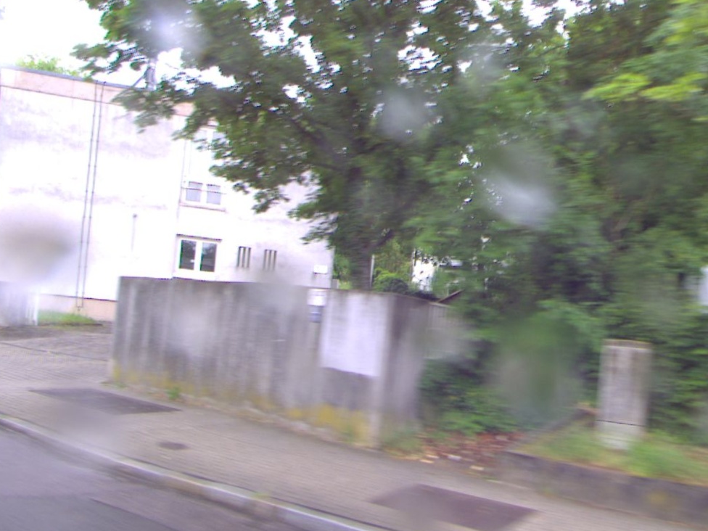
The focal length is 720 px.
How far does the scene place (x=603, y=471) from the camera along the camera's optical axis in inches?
250

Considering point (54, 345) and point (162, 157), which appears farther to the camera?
point (162, 157)

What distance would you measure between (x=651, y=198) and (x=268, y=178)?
765 centimetres

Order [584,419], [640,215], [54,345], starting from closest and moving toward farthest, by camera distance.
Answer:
[584,419]
[640,215]
[54,345]

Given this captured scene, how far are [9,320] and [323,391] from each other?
15257 millimetres

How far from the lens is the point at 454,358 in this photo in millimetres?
9979

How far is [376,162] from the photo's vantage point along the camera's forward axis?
36.8 feet

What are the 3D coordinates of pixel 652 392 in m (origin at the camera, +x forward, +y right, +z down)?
(7.54, 3.34, 1.34)

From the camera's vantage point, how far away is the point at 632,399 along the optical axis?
23.6ft

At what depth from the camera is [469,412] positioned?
9115 mm

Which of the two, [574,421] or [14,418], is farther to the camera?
[14,418]

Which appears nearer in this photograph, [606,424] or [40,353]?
[606,424]

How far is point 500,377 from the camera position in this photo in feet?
30.7

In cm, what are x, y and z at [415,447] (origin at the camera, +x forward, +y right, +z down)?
(822, 72, 204)

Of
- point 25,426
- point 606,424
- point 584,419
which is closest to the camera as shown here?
point 606,424

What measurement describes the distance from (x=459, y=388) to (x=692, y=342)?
3264 mm

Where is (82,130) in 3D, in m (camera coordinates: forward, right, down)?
(29.90, -10.10, -4.83)

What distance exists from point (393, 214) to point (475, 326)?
392cm

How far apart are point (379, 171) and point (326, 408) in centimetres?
373

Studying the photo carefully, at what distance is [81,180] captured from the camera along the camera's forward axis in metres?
29.7

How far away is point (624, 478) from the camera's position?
6185 mm

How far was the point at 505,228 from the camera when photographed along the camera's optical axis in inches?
352

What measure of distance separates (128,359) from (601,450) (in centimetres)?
820
